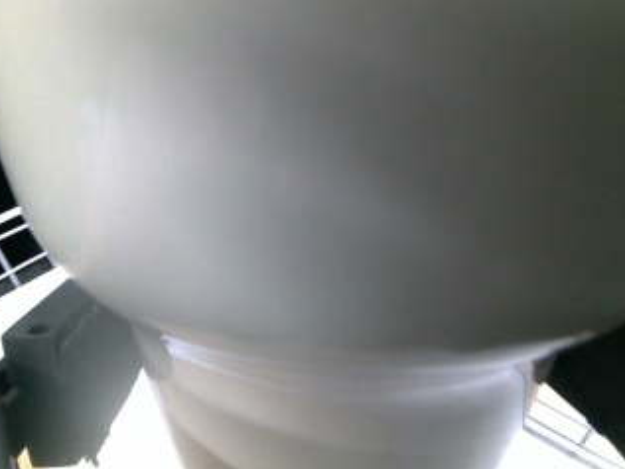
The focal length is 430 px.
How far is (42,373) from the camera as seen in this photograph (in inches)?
2.53

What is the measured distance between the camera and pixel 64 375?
0.065m

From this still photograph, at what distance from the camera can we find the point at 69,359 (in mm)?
66

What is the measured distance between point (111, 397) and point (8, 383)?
1.8 cm

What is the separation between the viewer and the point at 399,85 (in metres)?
0.043

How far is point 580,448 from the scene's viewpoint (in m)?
0.187

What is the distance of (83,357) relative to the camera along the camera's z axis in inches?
2.73

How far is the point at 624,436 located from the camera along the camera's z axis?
74mm

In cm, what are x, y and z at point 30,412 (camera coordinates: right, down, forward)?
(-4.6, 2.9, 6.7)

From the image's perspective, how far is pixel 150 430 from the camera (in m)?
0.203

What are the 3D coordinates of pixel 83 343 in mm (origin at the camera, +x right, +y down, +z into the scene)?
(-38, 18, 69)
